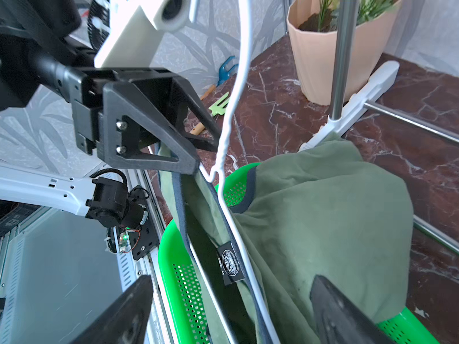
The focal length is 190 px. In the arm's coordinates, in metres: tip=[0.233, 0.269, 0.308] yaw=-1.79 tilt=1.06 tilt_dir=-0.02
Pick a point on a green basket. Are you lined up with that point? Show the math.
Green basket: at (404, 328)
Spot straight below the gripper: (276, 295)
Gap right in the picture ≈ 0.125 m
Gap up in the picture ≈ -0.027 m
Picture right, in the arm's axes = (cos(yaw), sin(yaw)) = (cos(-1.79), sin(-1.79)) = (-0.217, -0.976)
Picture up, in the arm's axes = (-sin(yaw), cos(yaw)) = (0.976, -0.217)
Move = gap right × picture right + gap up × picture up = 0.125 × (-0.217, -0.976) + (-0.027) × (0.976, -0.217) = (-0.053, -0.116) m
New position = tip + move = (0.233, 0.269) + (-0.053, -0.116) = (0.180, 0.153) m
Distance to move = √((-0.053)² + (-0.116)²) = 0.128 m
Lined up (within 0.02 m)? 0.128 ≥ 0.02, so no
